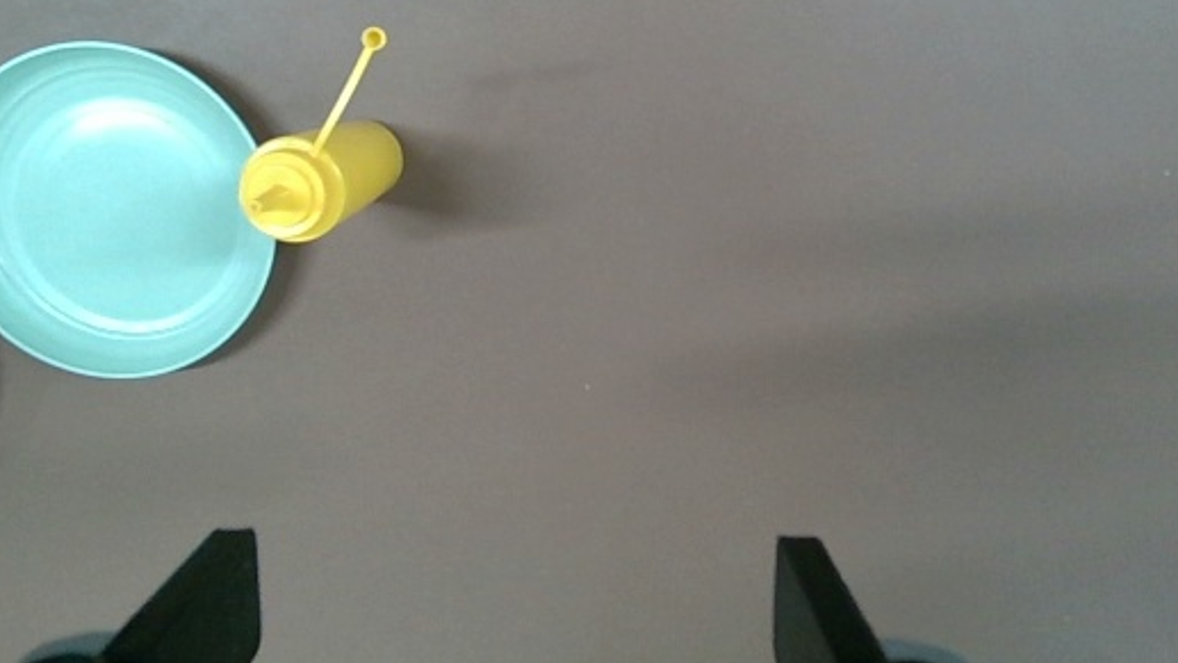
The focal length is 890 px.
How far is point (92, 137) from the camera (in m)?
0.521
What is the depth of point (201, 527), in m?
0.575
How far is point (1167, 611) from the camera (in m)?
0.593
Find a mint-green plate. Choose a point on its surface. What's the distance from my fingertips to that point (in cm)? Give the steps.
Where the fingertips would meet: at (524, 555), depth ≈ 16.4 cm
Mint-green plate: at (99, 240), depth ≈ 53.3 cm
Ahead = object depth - fingertip depth = 53.3 - 16.4 = 36.9 cm
Right of the fingertips ≈ -28.3 cm
Down from the fingertips ≈ -5.6 cm
Straight-line distance = sqrt(ahead^2 + right^2 + down^2) = sqrt(36.9^2 + (-28.3)^2 + (-5.6)^2) = 46.8 cm
